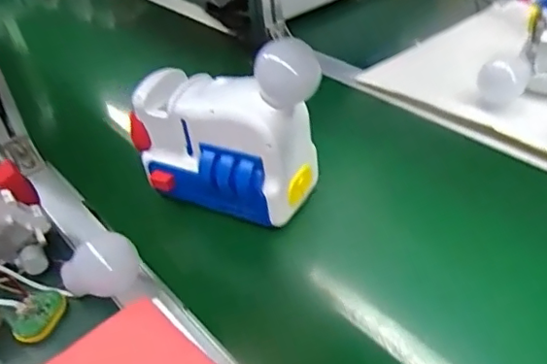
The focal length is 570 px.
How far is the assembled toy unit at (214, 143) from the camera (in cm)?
60.4
